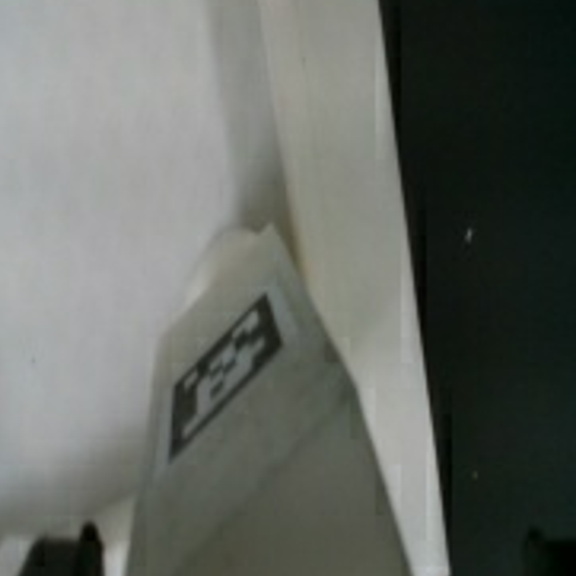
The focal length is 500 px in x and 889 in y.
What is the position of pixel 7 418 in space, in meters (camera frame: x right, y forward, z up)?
(-0.083, 0.148, -0.022)

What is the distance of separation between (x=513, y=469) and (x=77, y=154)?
0.488 ft

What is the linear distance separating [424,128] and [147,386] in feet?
0.317

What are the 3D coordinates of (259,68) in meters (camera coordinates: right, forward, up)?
(-0.009, 0.151, 0.037)

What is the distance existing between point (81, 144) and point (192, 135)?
3.2cm

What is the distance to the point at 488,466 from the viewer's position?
16.7 cm

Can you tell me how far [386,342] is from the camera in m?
0.133

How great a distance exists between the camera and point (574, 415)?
170mm

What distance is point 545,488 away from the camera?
170 mm

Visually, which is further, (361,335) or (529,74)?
(529,74)

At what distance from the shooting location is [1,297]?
0.146m

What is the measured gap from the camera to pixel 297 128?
128 mm

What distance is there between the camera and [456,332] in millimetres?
164

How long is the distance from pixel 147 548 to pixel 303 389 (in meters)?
0.023

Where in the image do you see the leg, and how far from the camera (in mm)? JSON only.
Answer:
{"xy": [252, 434], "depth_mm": 65}

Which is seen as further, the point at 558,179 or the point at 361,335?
the point at 558,179

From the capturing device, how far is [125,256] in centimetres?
14.9
